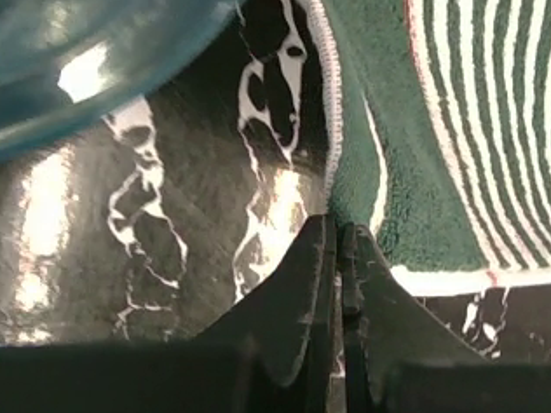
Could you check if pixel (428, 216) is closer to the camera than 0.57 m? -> yes
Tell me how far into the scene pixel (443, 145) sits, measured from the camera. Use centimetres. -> 27.6 cm
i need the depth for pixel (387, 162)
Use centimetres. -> 25.8 cm
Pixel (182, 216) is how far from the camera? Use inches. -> 9.2 in
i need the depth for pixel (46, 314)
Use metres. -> 0.222 m
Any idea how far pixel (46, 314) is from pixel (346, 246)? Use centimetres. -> 13.4 cm
